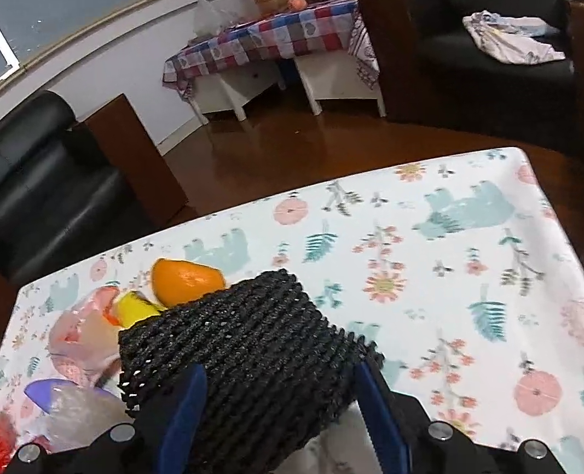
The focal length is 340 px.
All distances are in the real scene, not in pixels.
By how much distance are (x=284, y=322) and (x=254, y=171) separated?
1272mm

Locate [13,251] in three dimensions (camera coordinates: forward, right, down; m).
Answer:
(0.926, -1.015, 0.012)

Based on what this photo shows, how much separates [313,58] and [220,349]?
147.3 centimetres

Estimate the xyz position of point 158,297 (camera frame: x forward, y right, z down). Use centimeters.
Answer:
(20.0, -8.5, 3.7)

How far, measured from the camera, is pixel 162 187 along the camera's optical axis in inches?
47.28

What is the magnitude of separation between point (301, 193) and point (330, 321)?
3.94 inches

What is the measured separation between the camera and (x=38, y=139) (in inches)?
45.62

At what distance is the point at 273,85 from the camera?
2.041 m

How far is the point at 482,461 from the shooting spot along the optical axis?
0.191 ft

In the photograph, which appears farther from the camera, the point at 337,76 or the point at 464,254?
the point at 337,76

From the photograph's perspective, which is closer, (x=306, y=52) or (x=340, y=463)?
(x=340, y=463)

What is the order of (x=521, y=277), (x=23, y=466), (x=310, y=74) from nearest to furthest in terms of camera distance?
(x=23, y=466) < (x=521, y=277) < (x=310, y=74)

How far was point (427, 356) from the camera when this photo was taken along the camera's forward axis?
13.6 cm

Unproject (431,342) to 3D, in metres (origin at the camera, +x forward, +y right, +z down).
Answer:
(0.140, 0.065, 0.047)

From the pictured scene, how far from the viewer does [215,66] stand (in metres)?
1.600

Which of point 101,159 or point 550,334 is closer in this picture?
point 550,334

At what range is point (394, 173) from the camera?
0.723ft

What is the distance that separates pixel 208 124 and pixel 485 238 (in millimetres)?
2123

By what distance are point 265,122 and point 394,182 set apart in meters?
1.623

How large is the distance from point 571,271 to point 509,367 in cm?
6.5

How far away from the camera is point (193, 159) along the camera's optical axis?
1697mm

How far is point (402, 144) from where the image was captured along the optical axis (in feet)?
3.822

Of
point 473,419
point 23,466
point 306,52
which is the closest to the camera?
point 23,466
